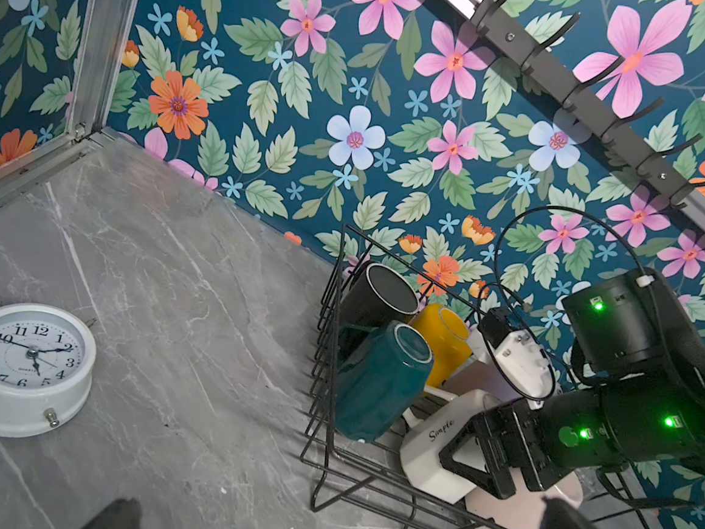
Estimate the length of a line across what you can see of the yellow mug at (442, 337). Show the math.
Actual size ≈ 9.0 cm
Endpoints: (433, 304), (452, 374)
Size in pixels = sqrt((452 - 433)^2 + (374 - 304)^2) = 73 px
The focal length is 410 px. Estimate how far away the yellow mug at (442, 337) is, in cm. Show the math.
Depth = focal length * actual size / size in pixels = 410 * 9.0 / 73 = 50.5 cm
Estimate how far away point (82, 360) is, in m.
0.311
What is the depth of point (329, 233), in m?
0.706
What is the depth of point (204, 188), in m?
0.633
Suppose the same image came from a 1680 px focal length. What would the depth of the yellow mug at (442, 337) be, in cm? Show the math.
Depth = focal length * actual size / size in pixels = 1680 * 9.0 / 73 = 207.1 cm
